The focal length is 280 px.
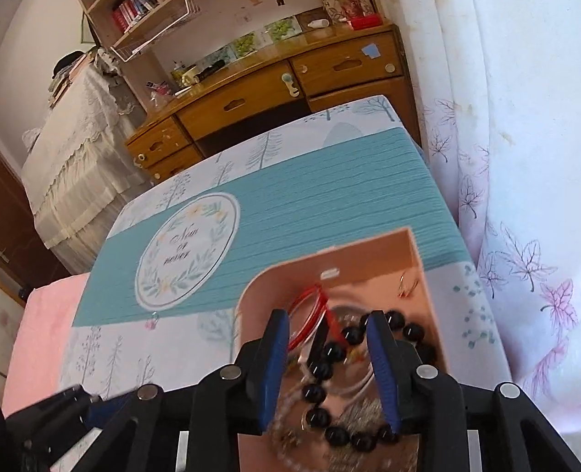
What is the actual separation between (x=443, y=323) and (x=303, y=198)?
0.21 m

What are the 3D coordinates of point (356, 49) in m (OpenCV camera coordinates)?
(0.185, -0.590, 0.721)

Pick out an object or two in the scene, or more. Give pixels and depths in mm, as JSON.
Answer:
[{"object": "shallow peach-pink plastic tray", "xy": [351, 257], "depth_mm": 202}]

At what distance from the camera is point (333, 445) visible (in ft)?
0.42

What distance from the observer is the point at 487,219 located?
0.34 meters

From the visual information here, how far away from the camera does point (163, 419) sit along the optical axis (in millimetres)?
62

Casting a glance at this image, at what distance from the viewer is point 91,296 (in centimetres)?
45.6

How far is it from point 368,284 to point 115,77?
61.13 inches

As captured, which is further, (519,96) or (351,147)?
(351,147)

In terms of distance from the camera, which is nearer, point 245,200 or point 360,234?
point 360,234

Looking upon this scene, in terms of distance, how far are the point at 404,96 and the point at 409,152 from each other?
66.9cm

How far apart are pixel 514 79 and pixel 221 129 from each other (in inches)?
40.29

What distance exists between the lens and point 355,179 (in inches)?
12.41

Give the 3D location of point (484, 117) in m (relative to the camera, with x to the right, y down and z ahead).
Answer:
(0.288, -0.189, 0.327)

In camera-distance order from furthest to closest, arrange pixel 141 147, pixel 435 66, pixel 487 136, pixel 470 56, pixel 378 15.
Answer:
1. pixel 141 147
2. pixel 378 15
3. pixel 435 66
4. pixel 487 136
5. pixel 470 56

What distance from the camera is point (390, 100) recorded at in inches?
32.83

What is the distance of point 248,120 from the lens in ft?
3.25

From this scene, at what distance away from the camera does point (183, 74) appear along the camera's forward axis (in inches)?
48.11
